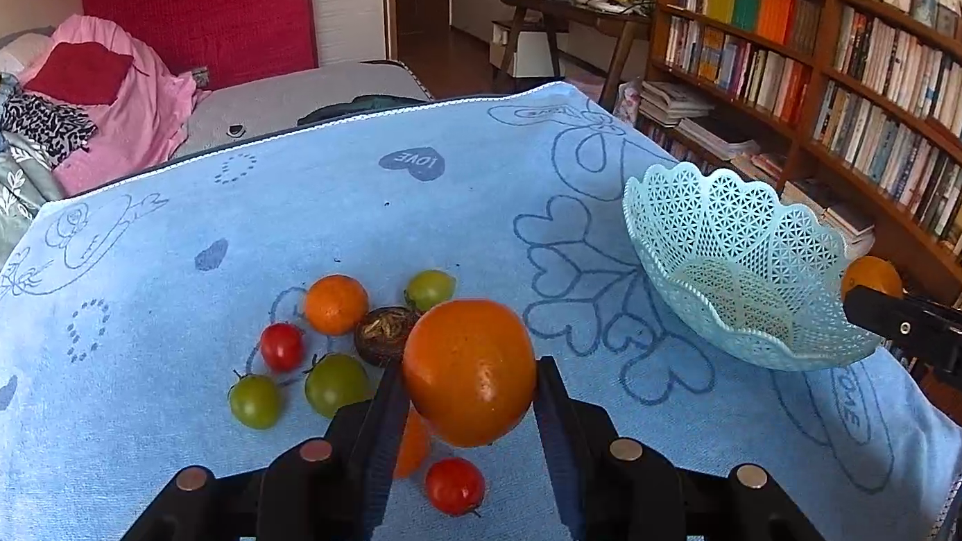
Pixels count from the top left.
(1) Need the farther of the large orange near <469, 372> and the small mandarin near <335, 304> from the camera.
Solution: the small mandarin
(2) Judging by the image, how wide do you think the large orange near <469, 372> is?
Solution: 3.5 cm
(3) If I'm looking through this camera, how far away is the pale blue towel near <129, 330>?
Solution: 23.8 cm
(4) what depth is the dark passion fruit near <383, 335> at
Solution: 23.2 cm
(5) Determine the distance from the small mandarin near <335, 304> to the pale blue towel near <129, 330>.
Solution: 17.5 cm
